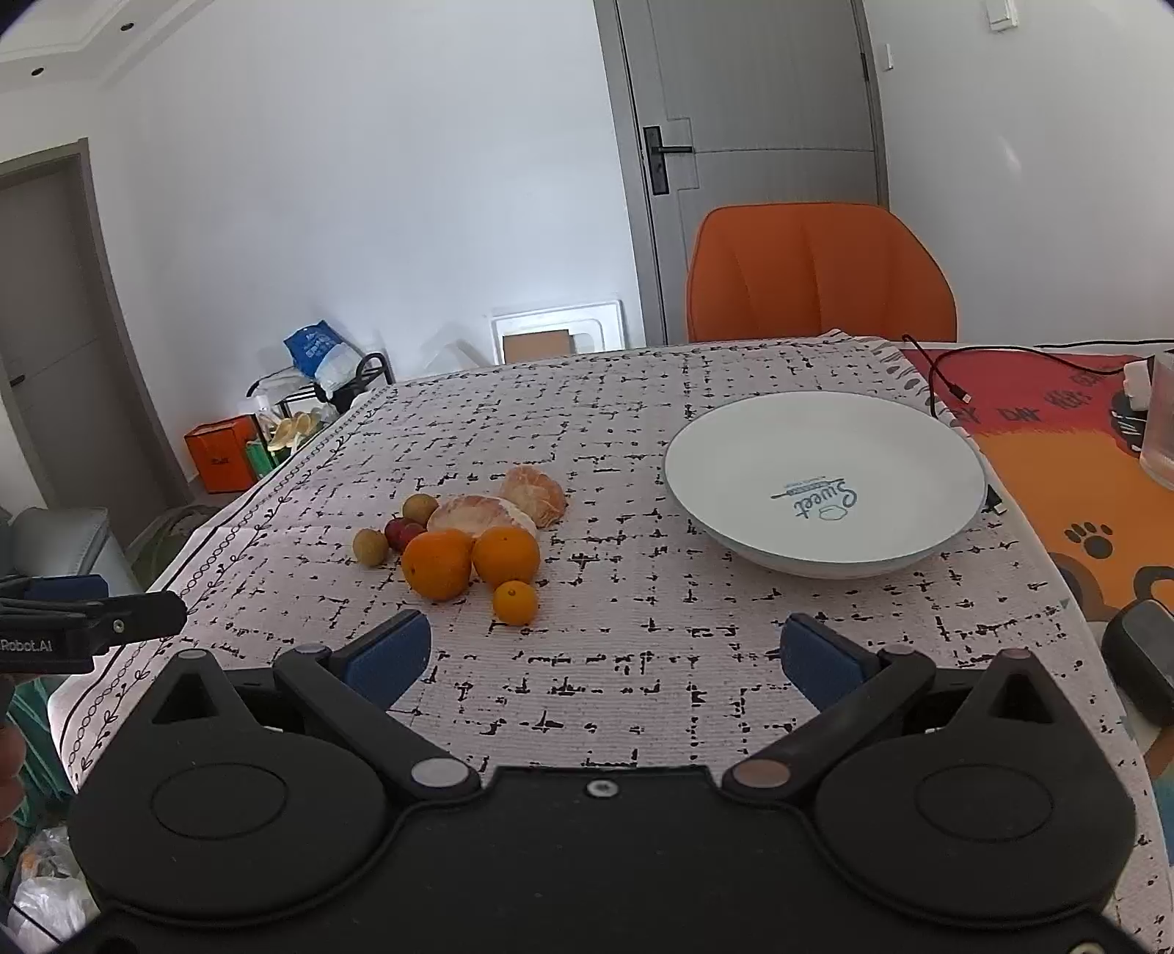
The small tangerine less wide than 4.3cm?
A: No
B: Yes
B: Yes
Which is closer: the empty white bowl, the small tangerine?
A: the empty white bowl
B: the small tangerine
B: the small tangerine
